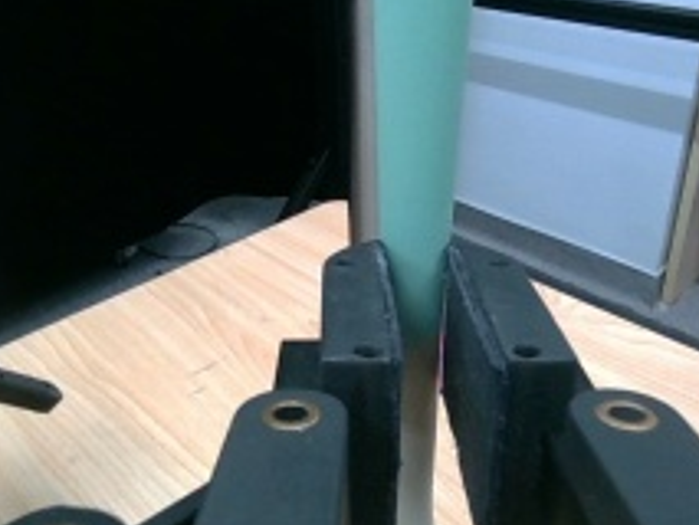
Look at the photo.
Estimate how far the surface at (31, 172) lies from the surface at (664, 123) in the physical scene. About 1.28 metres.
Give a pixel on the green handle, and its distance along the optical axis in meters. (415, 60), 0.08 metres
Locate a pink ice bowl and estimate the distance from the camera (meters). I can't find the pink ice bowl in this picture.
